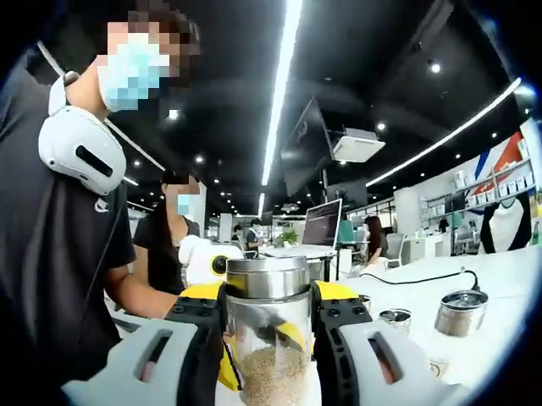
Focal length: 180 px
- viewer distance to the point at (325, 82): 2.1 m.
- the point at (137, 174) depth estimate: 4.6 m.
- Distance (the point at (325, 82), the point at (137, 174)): 5.7 m.
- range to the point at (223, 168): 4.8 m.
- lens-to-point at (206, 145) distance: 3.7 m.
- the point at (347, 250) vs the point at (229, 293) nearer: The point at (229, 293).
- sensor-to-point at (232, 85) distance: 2.2 m.
